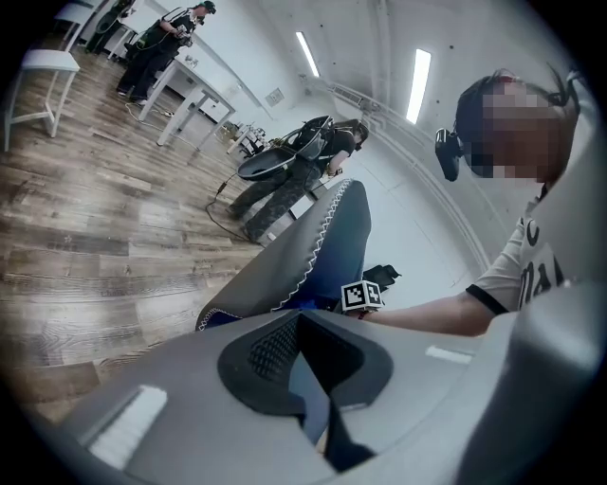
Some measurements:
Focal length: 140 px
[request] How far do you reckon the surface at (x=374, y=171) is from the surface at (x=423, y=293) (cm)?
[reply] 294.3cm
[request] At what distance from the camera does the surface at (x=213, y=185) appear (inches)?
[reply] 57.0in
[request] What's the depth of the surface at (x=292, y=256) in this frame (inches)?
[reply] 5.9in
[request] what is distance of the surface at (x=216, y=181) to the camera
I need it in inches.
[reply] 60.9in
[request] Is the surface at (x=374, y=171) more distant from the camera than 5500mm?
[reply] nope
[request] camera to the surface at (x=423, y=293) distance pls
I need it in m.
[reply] 2.330m
